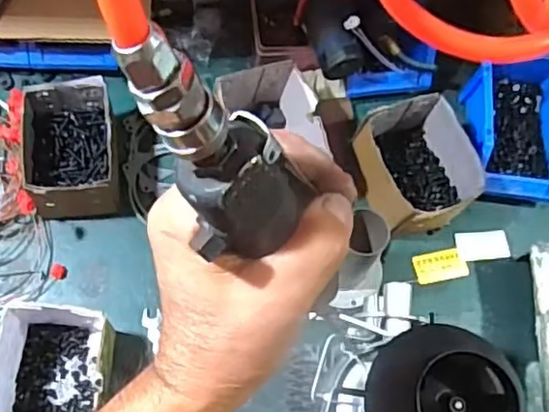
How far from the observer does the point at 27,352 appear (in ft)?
2.183

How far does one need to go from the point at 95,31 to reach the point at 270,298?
61.5 centimetres

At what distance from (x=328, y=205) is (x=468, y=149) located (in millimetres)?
516

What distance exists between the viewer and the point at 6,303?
2.252 ft

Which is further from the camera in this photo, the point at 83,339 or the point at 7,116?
the point at 7,116

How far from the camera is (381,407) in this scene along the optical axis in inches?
16.22

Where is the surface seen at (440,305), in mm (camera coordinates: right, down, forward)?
(204, 126, 784)

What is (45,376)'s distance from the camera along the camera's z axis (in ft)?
2.193

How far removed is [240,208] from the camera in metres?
0.232

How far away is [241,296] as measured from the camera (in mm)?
261

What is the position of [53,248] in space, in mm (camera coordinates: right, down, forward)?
(-275, 53, 726)

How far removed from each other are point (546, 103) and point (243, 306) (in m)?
0.708

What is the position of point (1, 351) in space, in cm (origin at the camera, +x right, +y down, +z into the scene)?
(-28.6, 15.3, 60.1)

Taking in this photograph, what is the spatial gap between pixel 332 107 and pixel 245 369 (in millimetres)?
612

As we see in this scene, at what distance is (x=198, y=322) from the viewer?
10.46 inches

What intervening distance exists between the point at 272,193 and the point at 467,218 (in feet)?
2.045

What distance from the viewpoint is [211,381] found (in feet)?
0.880

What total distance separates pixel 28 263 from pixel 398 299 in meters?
0.441

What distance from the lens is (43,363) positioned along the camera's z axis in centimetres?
67.0
